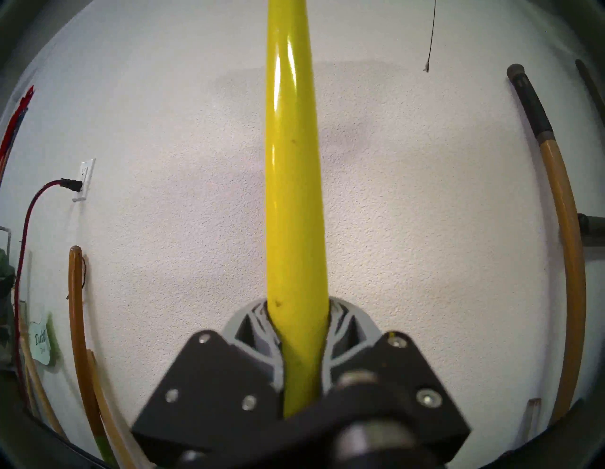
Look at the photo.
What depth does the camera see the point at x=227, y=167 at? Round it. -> approx. 0.42 m
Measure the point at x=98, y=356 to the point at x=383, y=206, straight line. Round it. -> approx. 0.65 m
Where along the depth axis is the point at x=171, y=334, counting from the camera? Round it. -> approx. 0.38 m
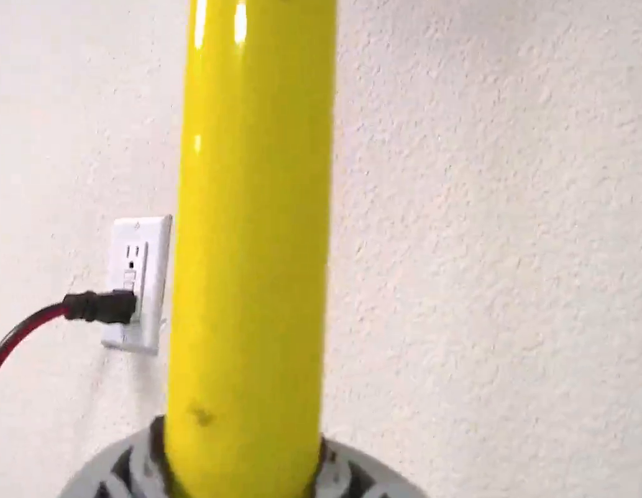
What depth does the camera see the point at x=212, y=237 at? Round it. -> approx. 0.10 m
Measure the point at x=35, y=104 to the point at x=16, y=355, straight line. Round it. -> approx. 0.27 m
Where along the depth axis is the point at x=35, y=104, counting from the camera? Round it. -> approx. 0.62 m
